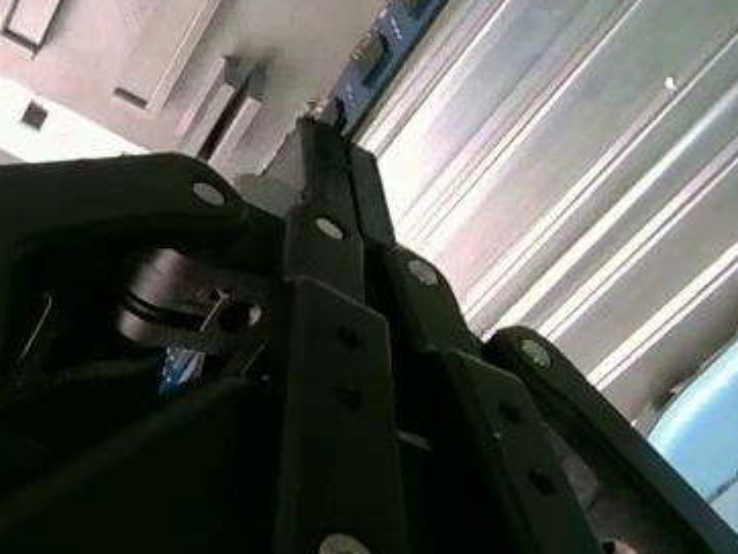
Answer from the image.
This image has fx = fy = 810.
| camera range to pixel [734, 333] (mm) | 384 |
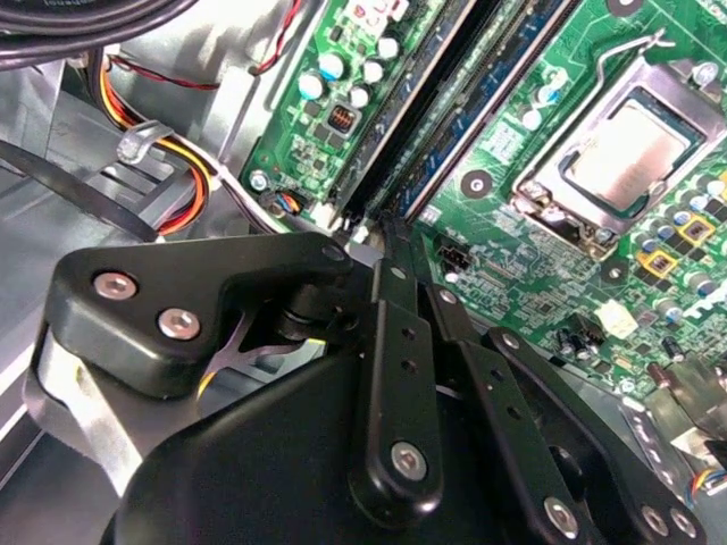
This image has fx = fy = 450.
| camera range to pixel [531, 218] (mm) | 177 |
